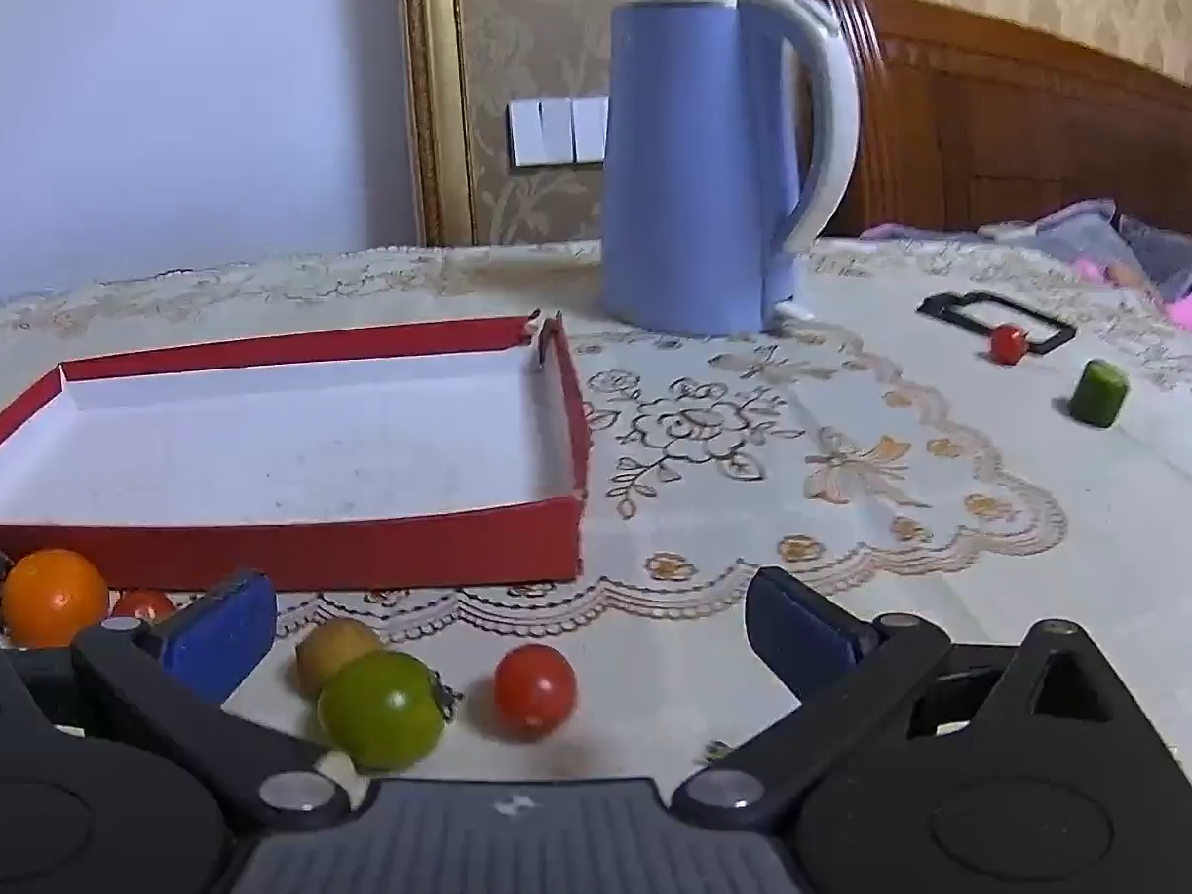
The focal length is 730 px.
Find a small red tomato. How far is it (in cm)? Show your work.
Position in the image: (533, 679)
Endpoints: (493, 690), (576, 690)
Apparent size = 576 - 493 = 83 px
Real size ≈ 2.3 cm
Distance = focal length · real size / apparent size = 730 · 2.3 / 83 = 20.2 cm
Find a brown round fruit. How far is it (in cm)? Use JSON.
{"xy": [333, 643], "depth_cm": 20.4}
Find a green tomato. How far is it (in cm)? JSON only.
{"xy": [382, 709], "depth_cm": 17.4}
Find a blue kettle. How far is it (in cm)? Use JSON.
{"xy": [707, 203], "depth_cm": 44.0}
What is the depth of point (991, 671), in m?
0.078
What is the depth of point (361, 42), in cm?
93.0
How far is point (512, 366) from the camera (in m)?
0.412
